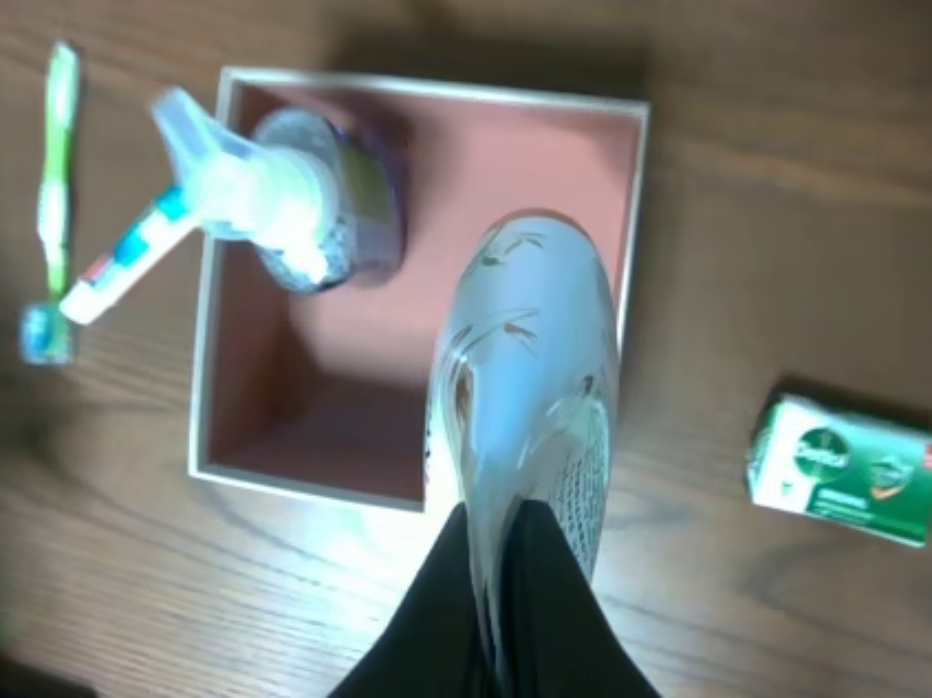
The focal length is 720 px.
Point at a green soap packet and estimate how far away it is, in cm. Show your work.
Position in the image: (847, 467)
Endpoints: (832, 521), (862, 415)
Span in pixels = √((862 − 832)² + (521 − 415)²) = 110 px
Physical span ≈ 5.6 cm
Distance from the camera = focal length × physical span / span in pixels = 720 × 5.6 / 110 = 36.7 cm
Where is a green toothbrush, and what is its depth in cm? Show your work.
Position in the image: (45, 324)
Endpoints: (46, 364), (54, 49)
Span in pixels = √((54 − 46)² + (364 − 49)²) = 315 px
Physical span ≈ 19.3 cm
Distance from the camera = focal length × physical span / span in pixels = 720 × 19.3 / 315 = 44.1 cm
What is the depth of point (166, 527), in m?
0.439
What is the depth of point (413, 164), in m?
0.405
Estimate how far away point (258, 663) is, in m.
0.436
